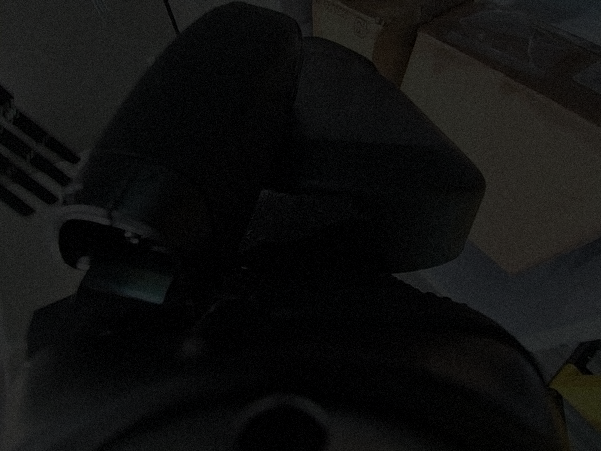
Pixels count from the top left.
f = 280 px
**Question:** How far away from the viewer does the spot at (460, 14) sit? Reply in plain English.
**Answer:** Relative to the camera, the spot at (460, 14) sits at a depth of 36.1 centimeters.

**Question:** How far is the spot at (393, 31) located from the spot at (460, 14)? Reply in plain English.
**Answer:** The distance of the spot at (393, 31) from the spot at (460, 14) is about 9.3 centimeters.

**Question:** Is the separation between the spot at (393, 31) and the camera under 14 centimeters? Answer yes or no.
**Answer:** no

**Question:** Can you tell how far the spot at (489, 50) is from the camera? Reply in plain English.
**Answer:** The distance between the lens and the spot at (489, 50) is 31.8 centimeters.

